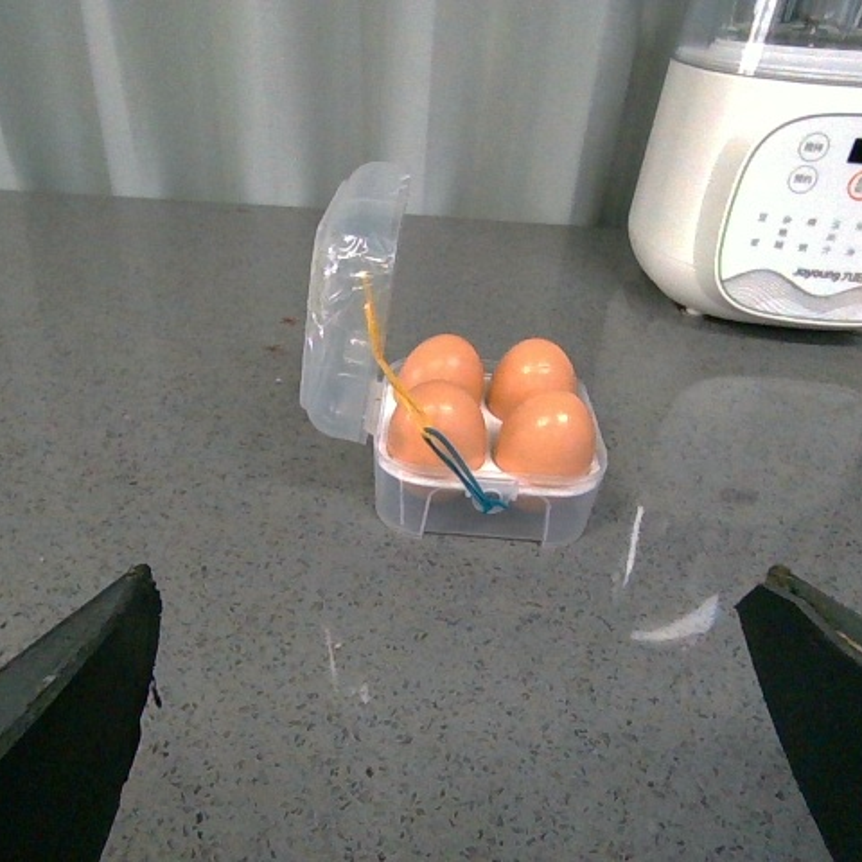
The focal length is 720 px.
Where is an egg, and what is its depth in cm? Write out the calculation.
Pixel: (537, 367)
Edge pixels: (489, 389), (567, 358)
Size in the image = sqrt((567 - 489)^2 + (389 - 358)^2) = 84 px
Physical size ≈ 3.9 cm
Depth = focal length * physical size / size in the image = 720 * 3.9 / 84 = 33.4 cm
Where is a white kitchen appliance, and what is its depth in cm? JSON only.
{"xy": [796, 202], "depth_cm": 45.6}
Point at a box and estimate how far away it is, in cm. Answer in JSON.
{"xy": [345, 395], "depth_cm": 29.3}
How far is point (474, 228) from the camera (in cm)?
72.4
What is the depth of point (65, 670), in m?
0.08
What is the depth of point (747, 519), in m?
0.34
